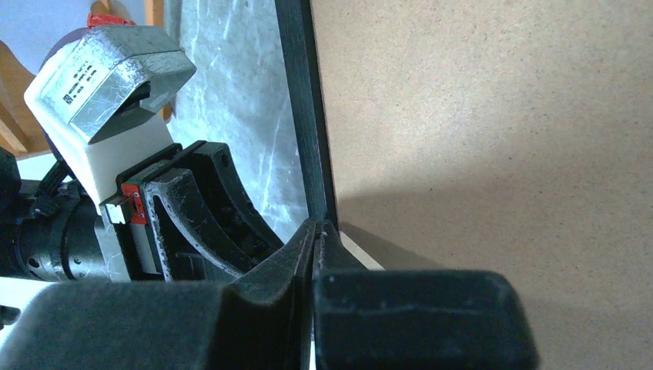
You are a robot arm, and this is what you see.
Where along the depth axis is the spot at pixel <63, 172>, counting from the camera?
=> ~182 mm.
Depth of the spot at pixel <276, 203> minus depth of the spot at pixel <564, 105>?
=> ~192 mm.
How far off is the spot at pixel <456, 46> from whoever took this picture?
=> ~83 mm.
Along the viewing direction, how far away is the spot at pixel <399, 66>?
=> ~99 mm.
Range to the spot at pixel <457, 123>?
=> ~90 mm.
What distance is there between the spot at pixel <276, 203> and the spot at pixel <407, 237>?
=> ~158 mm.
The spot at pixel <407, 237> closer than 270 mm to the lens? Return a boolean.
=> True
